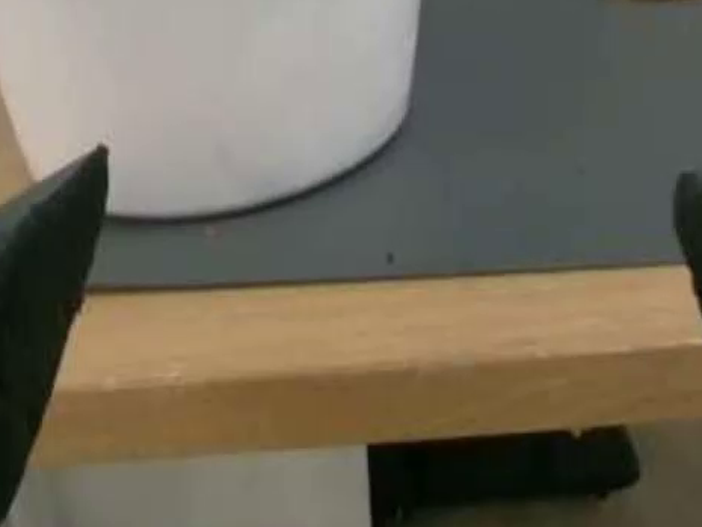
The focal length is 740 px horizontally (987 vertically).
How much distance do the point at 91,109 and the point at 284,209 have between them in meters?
0.083

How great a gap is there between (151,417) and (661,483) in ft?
4.000

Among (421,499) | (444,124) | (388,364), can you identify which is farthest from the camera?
(421,499)

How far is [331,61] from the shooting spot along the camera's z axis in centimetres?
28.9

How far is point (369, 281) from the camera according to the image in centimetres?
26.9

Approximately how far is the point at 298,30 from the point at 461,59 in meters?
0.181

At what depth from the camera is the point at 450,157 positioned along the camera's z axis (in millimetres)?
335

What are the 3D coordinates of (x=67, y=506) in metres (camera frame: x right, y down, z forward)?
(-0.430, 0.275, 1.120)

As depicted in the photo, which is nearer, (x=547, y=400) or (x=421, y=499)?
(x=547, y=400)

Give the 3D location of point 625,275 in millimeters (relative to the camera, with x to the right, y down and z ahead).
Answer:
(96, 3, 260)

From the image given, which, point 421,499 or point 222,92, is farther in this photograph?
point 421,499

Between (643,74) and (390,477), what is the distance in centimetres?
91.2

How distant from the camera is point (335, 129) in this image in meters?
0.307

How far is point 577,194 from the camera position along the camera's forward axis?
0.301 metres

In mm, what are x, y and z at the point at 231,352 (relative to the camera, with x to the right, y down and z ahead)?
(-40, 22, 246)

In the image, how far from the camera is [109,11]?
9.94 inches

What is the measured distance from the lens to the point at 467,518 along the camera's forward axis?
1.246 m

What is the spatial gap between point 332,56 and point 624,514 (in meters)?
1.112

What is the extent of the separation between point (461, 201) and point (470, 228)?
17mm

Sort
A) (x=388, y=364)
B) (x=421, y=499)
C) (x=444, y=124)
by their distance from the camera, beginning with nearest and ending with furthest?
1. (x=388, y=364)
2. (x=444, y=124)
3. (x=421, y=499)

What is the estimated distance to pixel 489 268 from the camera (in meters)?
0.267

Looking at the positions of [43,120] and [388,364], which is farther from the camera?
[43,120]

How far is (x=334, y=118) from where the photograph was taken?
303 millimetres
